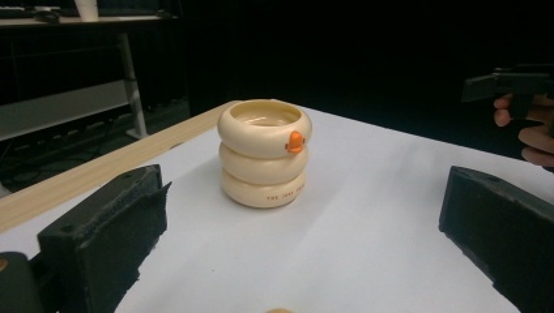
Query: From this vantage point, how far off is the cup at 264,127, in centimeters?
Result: Looks like 27.6 centimeters.
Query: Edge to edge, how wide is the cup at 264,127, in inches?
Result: 3.8 inches wide.
